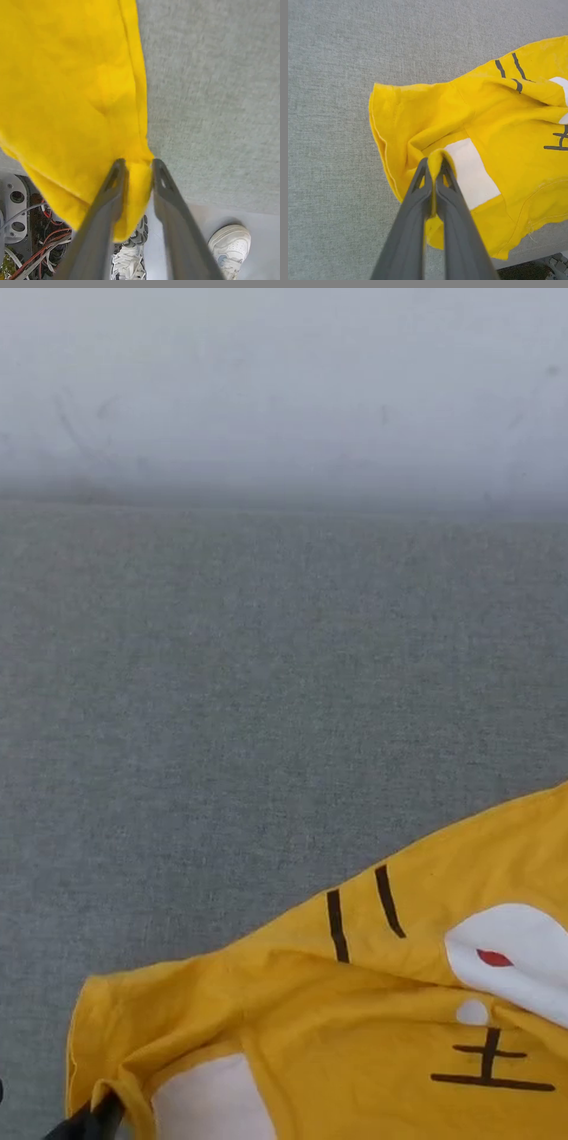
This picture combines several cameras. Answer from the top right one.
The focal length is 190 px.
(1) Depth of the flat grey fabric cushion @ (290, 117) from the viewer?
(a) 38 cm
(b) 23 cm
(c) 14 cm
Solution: c
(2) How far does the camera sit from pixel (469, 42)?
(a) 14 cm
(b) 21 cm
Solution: b
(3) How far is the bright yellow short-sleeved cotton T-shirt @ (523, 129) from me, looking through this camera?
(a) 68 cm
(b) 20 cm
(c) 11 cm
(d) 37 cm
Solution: b
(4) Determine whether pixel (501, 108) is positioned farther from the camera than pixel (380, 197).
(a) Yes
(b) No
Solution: a
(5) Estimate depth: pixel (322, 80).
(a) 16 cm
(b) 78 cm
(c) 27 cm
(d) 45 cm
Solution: a
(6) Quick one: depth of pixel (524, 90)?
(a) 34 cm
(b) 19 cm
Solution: b
